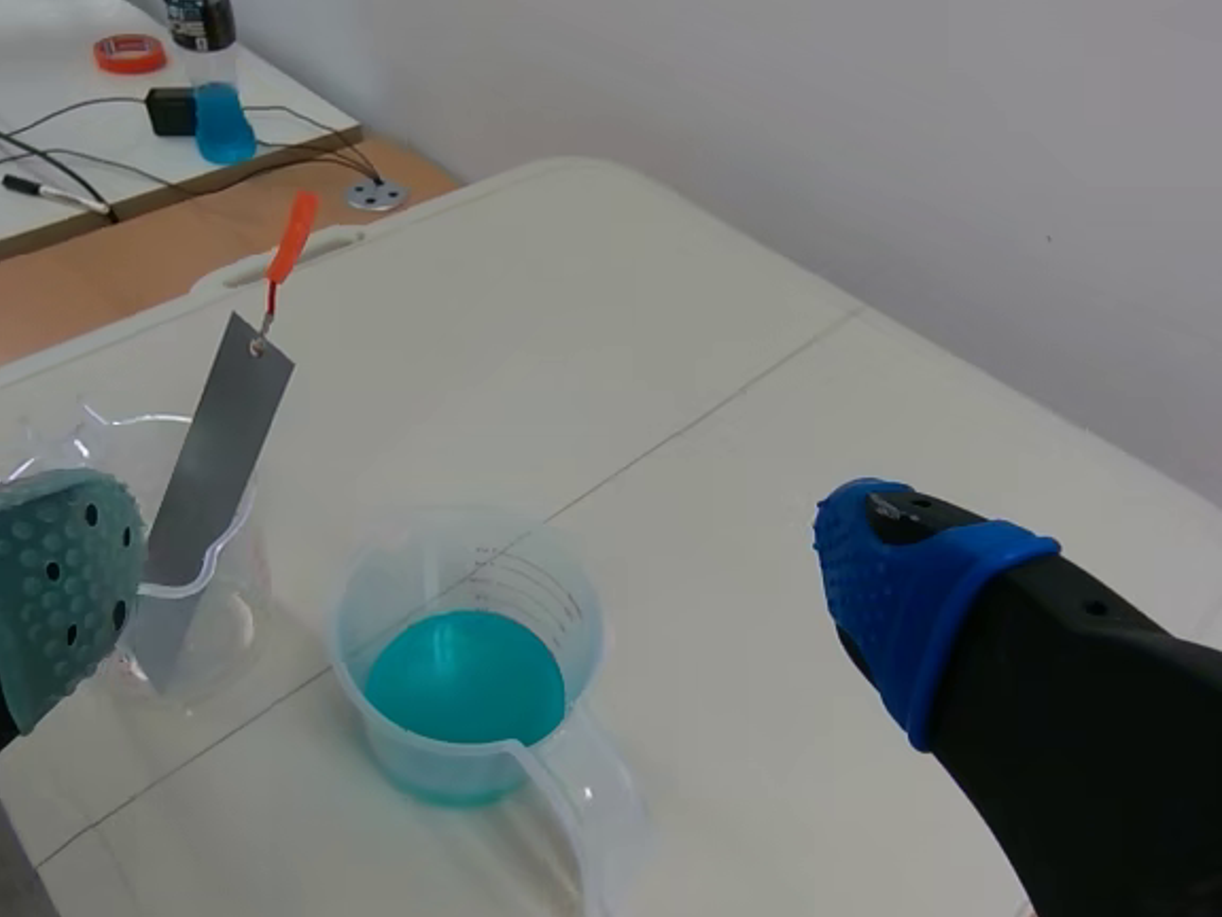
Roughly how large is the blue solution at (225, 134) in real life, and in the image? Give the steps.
Real span ≈ 8.9 cm
Endpoints: (225, 83), (225, 164)
Span in the image = 164 - 83 = 81 px
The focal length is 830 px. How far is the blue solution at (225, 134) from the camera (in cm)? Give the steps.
Distance from the camera = focal length × real span / span in the image = 830 × 8.9 / 81 = 91.2 cm
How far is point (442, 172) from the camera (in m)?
1.033
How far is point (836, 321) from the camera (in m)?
0.568
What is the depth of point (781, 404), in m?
0.511
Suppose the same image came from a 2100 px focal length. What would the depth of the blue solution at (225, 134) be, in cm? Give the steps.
Distance from the camera = focal length × real span / span in the image = 2100 × 8.9 / 81 = 230.7 cm
